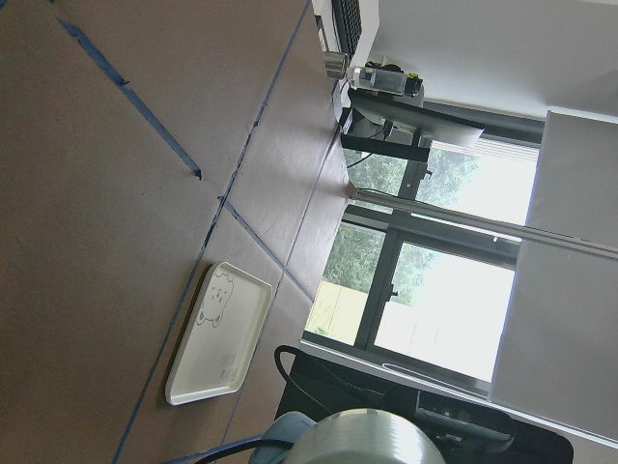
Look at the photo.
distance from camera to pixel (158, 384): 62.7 cm
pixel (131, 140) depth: 45.2 cm
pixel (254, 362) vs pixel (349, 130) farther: pixel (349, 130)
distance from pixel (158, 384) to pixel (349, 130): 93.9 cm
